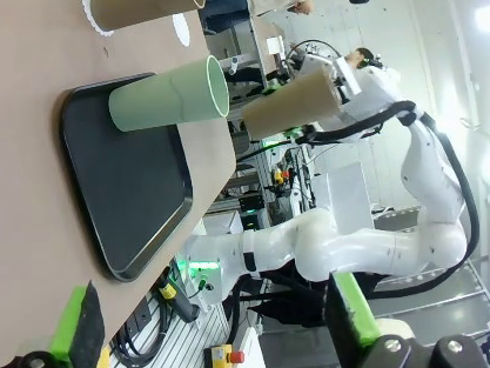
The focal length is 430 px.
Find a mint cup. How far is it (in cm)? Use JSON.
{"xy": [189, 93], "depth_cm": 55.0}
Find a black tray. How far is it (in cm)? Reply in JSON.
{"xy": [132, 175], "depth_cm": 62.9}
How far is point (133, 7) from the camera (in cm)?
59.0
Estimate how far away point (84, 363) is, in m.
0.106
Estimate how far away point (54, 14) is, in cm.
52.1
